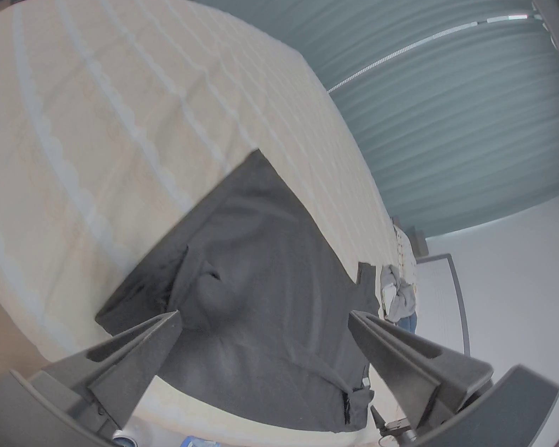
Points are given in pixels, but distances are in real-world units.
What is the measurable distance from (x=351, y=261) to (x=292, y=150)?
30.1 centimetres

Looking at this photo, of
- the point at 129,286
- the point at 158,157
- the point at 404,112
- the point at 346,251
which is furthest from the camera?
the point at 404,112

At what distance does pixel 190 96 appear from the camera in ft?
0.640

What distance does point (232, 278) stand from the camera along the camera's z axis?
0.173m

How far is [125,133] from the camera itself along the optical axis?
0.414 feet

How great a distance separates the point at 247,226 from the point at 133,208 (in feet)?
0.397

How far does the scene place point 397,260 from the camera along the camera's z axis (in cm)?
112.2

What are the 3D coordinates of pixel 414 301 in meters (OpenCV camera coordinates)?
(0.587, 0.329, 0.657)

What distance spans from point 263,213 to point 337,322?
9.96 inches

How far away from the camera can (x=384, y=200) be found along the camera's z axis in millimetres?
1685

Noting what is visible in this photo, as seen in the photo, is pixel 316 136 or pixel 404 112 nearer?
pixel 316 136

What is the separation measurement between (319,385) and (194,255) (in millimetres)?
275

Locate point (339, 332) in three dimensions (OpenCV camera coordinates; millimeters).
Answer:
(116, 207, 311)

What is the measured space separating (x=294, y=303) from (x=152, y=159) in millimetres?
238

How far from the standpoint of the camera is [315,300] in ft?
0.896

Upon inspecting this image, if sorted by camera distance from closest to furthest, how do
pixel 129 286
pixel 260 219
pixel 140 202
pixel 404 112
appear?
pixel 129 286 < pixel 140 202 < pixel 260 219 < pixel 404 112

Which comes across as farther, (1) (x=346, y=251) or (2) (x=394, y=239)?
(2) (x=394, y=239)

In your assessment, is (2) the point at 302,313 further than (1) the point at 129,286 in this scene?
Yes

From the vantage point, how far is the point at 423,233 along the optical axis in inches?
67.34

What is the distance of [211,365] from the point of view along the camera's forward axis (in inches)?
5.10

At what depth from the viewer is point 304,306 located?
0.250m

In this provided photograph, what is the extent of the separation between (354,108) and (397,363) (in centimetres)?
167.8

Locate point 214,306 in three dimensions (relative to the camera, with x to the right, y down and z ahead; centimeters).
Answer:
(-5.8, 7.4, 14.9)
